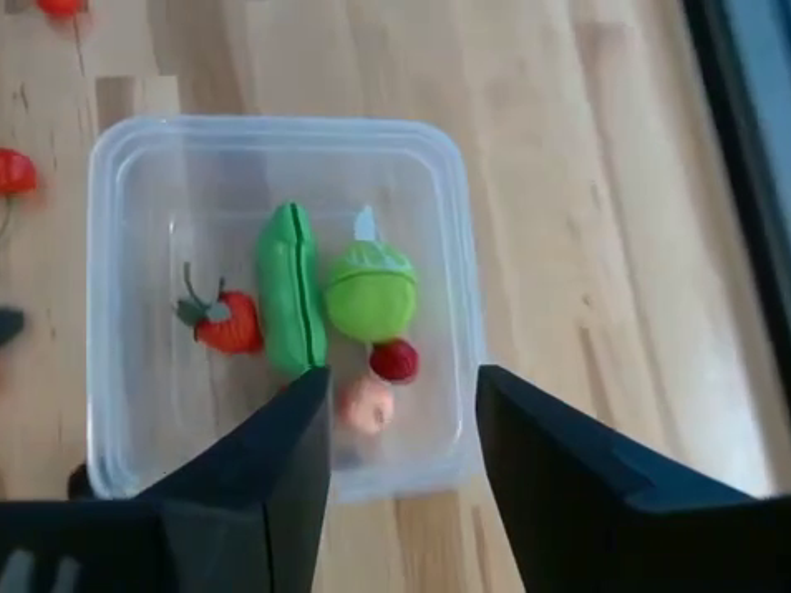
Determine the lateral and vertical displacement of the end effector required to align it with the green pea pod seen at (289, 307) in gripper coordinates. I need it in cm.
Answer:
5 left, then 4 down
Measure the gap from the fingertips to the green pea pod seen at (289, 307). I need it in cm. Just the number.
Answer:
16
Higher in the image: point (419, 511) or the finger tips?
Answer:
The finger tips.
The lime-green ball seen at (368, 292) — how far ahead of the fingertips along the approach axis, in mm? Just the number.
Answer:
153
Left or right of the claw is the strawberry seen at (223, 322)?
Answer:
left
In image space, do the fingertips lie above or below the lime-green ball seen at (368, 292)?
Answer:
Below.
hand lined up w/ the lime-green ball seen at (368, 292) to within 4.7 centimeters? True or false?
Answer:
True.
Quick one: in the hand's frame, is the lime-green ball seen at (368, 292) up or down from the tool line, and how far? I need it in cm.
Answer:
4 down
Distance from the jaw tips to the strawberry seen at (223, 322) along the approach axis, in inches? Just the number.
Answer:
6
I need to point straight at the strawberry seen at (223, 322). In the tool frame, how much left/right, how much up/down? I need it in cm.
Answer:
8 left, then 5 down
